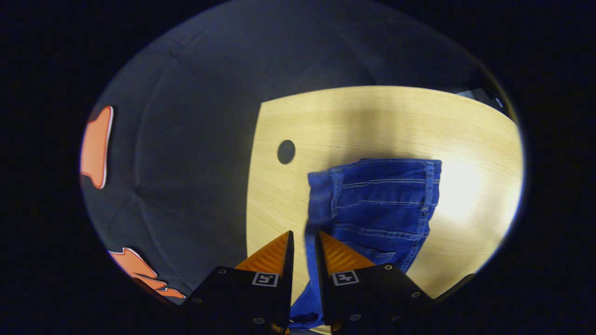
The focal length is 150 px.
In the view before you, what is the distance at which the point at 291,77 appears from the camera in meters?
0.356

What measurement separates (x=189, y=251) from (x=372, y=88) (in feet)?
1.781

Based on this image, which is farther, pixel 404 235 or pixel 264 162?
pixel 264 162

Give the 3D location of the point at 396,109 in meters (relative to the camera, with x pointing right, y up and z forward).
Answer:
(0.142, 0.102, 0.167)

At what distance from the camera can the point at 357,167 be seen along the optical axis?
0.193m

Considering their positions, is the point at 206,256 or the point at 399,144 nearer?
the point at 399,144

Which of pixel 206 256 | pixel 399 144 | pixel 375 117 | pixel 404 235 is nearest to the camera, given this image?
pixel 404 235

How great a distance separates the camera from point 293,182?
0.980 ft

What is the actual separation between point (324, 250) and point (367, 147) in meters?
0.168

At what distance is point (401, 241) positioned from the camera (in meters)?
0.140

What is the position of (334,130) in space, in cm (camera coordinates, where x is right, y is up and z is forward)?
(6.0, 7.9, 23.9)

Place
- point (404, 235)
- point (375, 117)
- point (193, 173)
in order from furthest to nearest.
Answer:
point (193, 173) > point (375, 117) > point (404, 235)

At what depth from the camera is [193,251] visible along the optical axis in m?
0.248

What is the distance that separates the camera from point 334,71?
1.258ft

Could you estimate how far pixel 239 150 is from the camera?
1.129 ft

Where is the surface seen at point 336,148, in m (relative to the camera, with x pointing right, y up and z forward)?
(0.061, 0.043, 0.236)

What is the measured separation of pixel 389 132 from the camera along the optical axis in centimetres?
17.8

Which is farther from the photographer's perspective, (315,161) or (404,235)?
(315,161)

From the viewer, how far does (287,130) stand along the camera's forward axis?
31.5 cm

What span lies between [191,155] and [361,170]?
303mm

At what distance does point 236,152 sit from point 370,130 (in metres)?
0.293

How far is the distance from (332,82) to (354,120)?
32.6cm

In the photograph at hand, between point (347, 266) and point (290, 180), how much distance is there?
0.239 m
